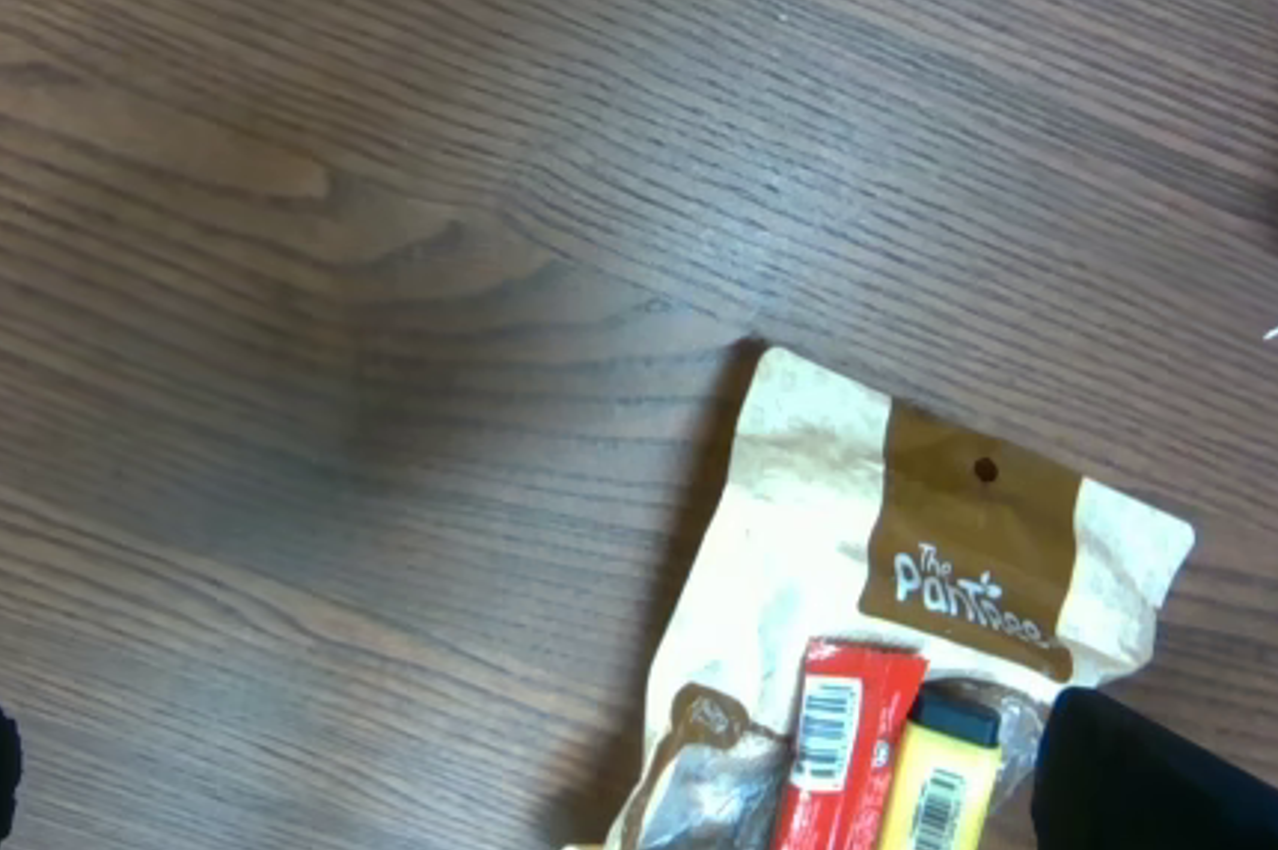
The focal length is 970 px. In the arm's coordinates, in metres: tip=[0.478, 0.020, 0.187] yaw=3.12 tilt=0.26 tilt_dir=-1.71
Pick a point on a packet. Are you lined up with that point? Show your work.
Packet: pixel (907, 536)
Spot straight below the gripper: (484, 386)
Gap right in the image ≈ 0.116 m
Gap up in the image ≈ -0.035 m
Image right, in the arm's axes = (cos(yaw), sin(yaw)) = (cos(3.12), sin(3.12)) = (-1.000, 0.022)
Image up, in the arm's axes = (-sin(yaw), cos(yaw)) = (-0.022, -1.000)
Move = gap right · image right + gap up · image up = 0.116 · (-1.000, 0.022) + (-0.035) · (-0.022, -1.000) = (-0.115, 0.038) m
Goal = tip + move = (0.478, 0.020) + (-0.115, 0.038) = (0.363, 0.058) m
Length of the move = √((-0.115)² + 0.038²) = 0.121 m
Lined up (within 0.02 m)? 0.121 ≥ 0.02, so no
